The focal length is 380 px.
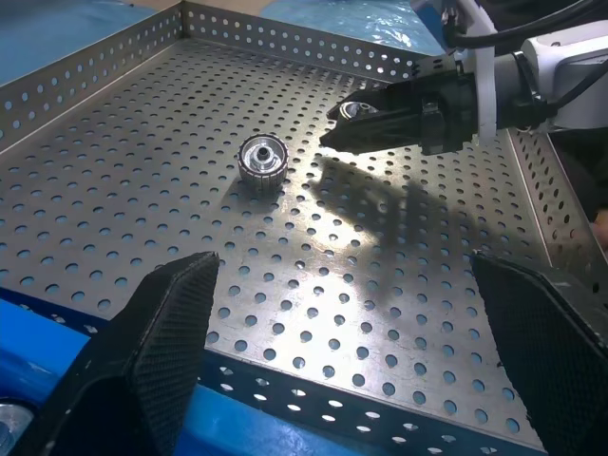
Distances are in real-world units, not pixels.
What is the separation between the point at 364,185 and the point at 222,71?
0.236 m

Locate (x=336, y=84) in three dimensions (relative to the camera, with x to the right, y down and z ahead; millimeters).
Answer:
(39, -171, 431)

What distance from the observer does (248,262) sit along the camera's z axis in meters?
0.226

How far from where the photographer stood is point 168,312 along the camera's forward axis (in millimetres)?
72

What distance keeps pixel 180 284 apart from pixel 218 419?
49 millimetres

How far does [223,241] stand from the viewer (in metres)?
0.236

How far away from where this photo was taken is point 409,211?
280mm

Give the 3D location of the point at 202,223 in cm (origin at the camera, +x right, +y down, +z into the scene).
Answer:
(-6.6, -0.5, 24.6)

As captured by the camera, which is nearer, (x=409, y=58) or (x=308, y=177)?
(x=308, y=177)

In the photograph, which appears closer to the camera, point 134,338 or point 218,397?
point 134,338

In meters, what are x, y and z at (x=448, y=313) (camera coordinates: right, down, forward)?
(0.085, 0.048, 0.216)

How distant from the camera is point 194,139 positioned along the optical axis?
31.5 centimetres

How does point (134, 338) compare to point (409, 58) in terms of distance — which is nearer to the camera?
point (134, 338)

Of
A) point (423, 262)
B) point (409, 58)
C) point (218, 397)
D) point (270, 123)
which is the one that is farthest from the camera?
point (409, 58)

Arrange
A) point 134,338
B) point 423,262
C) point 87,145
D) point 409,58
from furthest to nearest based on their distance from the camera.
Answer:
point 409,58, point 87,145, point 423,262, point 134,338

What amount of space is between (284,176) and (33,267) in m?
0.166

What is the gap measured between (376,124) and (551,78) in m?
0.109

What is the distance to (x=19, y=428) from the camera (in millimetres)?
125

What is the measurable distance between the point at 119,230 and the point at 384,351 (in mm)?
176

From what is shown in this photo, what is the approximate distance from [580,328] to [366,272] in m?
0.169

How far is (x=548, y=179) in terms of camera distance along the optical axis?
0.960ft

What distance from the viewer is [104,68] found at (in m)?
0.355

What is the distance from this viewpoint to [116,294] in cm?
20.1
